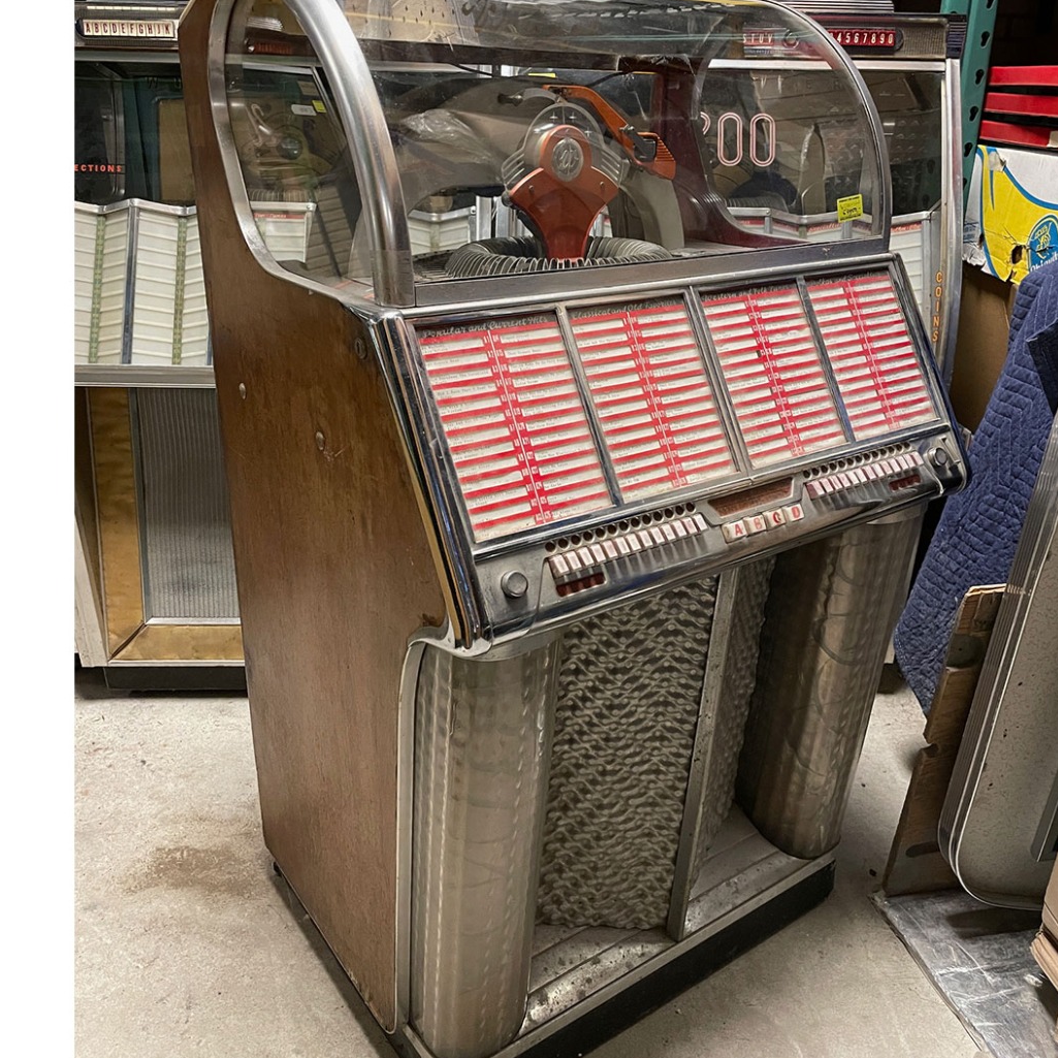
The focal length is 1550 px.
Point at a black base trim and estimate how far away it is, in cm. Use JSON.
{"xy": [606, 1014], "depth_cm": 211.6}
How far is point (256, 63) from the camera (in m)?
1.880
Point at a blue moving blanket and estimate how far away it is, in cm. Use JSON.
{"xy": [994, 476], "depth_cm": 252.7}
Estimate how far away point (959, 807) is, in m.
2.275
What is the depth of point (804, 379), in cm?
195.5
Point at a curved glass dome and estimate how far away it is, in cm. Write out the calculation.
Position in the image: (532, 128)
Opposite edges: (229, 107), (884, 153)
Size in pixels = sqrt((884 - 229)^2 + (153 - 107)^2) = 657 px
True size: about 83.4 cm
Depth = focal length * true size / size in pixels = 1550 * 83.4 / 657 = 196.8 cm
